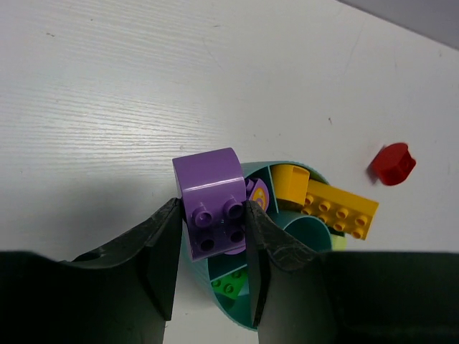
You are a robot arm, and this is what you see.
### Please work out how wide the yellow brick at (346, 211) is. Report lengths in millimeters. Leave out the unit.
34

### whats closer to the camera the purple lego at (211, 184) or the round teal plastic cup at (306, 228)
purple lego

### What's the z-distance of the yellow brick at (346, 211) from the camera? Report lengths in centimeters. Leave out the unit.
24.1

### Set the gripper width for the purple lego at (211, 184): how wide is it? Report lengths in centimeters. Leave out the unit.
3.0

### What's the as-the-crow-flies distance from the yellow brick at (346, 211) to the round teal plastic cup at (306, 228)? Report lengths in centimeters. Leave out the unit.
3.7

